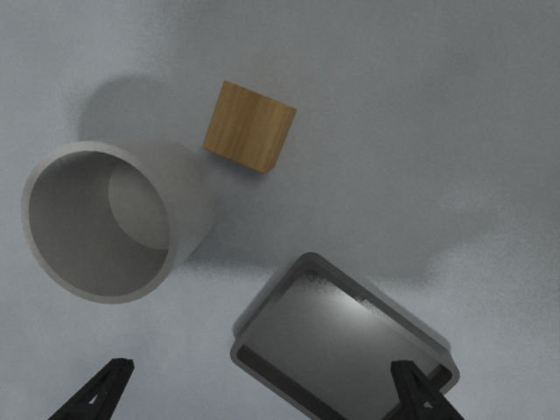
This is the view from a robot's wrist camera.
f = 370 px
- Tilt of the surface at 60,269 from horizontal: 90°
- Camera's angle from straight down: 16°
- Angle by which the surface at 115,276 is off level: 89°
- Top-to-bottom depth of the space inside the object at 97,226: 1.7 inches
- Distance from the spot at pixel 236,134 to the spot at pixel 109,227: 2.9 inches
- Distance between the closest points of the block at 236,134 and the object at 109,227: 0.4 inches
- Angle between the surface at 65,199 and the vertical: 1°
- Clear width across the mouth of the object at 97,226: 1.9 inches
